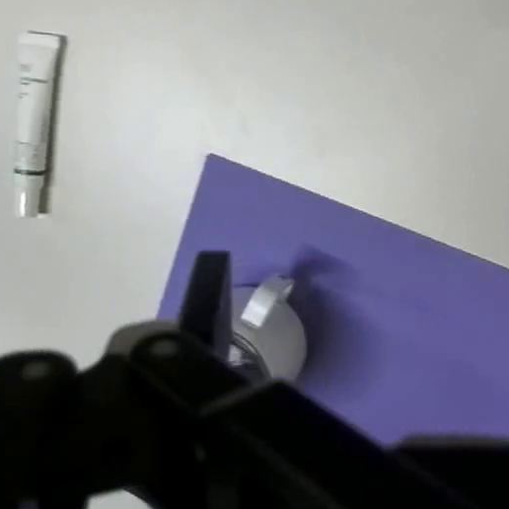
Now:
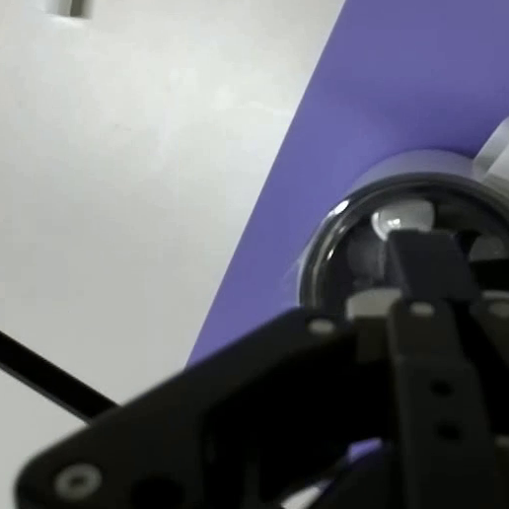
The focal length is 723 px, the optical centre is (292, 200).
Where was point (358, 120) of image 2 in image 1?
hidden
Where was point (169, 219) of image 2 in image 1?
[106, 331]
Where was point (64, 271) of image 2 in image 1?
hidden
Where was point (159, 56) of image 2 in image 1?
[92, 235]
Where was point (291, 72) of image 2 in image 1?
[167, 242]
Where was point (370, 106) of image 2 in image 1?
hidden
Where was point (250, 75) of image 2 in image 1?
[144, 245]
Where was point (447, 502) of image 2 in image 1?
on the gripper
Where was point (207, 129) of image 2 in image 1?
[123, 277]
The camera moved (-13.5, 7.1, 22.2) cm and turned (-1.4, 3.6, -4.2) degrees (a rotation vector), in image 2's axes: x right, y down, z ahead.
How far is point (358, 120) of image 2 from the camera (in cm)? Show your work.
In image 1: hidden, so can't triangulate
Depth by eye ~ 33.5 cm
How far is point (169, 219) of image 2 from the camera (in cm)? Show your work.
In image 1: (106, 331)
Lens distortion: small
With the camera's turn undone = (106, 331) rotated by (1.4, -3.6, 4.2) degrees = (49, 299)
Disparity in x = 49 - 169 = -120 px
Pixels from centre = 49 - 292 = -243 px
Depth = (focal length * move right - pixels from centre * move ahead) / disparity = (723 * (-13.5) - (-243) * 22.2) / (-120) = (-9760.5 - (-5394.6)) / (-120) = -4365.9 / (-120) = 36.4 cm
